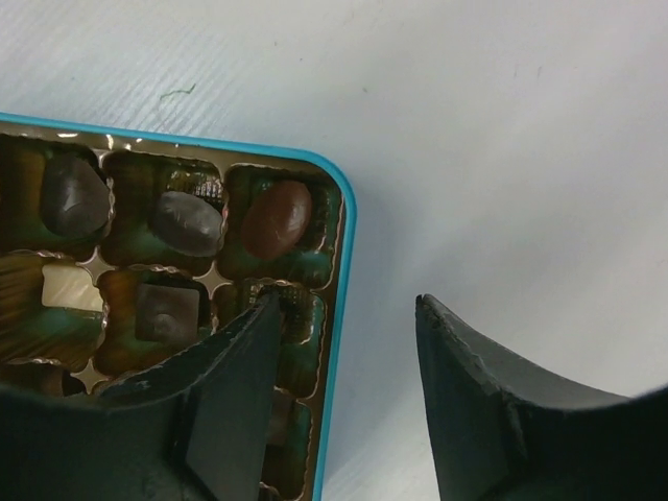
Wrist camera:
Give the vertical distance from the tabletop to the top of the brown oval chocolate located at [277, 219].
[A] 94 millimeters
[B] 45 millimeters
[B]
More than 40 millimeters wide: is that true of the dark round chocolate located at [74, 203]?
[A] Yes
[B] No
[B]
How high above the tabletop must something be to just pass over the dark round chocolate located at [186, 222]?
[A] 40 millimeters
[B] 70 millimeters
[A]
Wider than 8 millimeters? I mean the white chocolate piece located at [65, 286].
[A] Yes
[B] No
[A]
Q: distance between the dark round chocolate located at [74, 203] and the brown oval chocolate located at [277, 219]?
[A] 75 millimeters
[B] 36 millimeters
[A]
